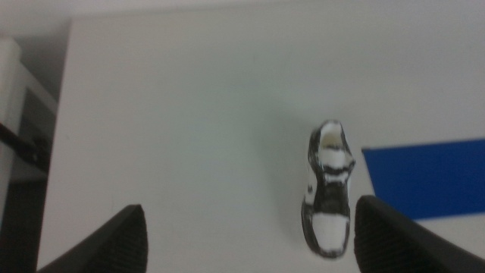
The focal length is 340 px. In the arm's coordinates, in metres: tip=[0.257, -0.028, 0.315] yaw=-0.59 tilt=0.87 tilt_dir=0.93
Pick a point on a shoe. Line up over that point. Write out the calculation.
Shoe: at (329, 189)
Spot straight below the gripper: below the picture
Offset right in the picture: about 0.097 m
Offset up in the picture: about 0.096 m
Picture right, in the arm's axes = (cos(yaw), sin(yaw)) = (cos(-0.59), sin(-0.59)) = (0.831, -0.556)
Picture up, in the arm's axes = (-sin(yaw), cos(yaw)) = (0.556, 0.831)
Move = offset right * picture right + offset up * picture up = 0.097 * (0.831, -0.556) + 0.096 * (0.556, 0.831) = (0.134, 0.026) m
New position = tip + move = (0.257, -0.028) + (0.134, 0.026) = (0.391, -0.002) m
Length of the move = sqrt(0.134^2 + 0.026^2) = 0.136 m
Already lined up (within 0.02 m)? 0.136 >= 0.02, so no
